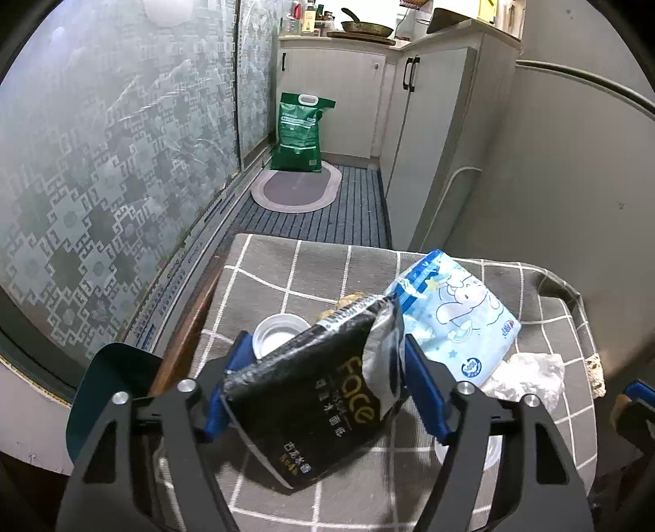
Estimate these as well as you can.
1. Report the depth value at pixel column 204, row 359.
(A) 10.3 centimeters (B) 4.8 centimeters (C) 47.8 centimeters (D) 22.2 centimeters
A
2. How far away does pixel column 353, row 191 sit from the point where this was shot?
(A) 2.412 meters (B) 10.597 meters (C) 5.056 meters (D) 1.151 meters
D
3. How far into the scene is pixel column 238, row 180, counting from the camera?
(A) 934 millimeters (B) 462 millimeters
A
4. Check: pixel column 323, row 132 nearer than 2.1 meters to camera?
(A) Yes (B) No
A
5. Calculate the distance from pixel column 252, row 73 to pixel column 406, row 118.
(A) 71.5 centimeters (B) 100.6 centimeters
A
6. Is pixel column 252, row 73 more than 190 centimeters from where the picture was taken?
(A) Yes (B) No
B
